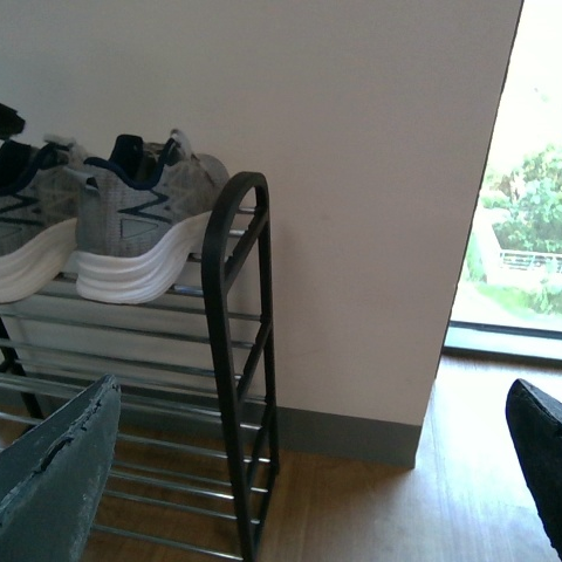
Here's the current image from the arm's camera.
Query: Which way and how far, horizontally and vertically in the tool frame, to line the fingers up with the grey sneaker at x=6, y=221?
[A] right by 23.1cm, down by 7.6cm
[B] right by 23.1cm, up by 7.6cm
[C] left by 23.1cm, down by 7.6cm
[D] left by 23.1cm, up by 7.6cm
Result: C
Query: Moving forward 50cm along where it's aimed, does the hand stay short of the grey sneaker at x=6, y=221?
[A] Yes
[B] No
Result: B
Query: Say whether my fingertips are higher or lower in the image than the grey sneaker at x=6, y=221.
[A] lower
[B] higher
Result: A
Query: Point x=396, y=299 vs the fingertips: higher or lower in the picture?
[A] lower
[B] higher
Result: B
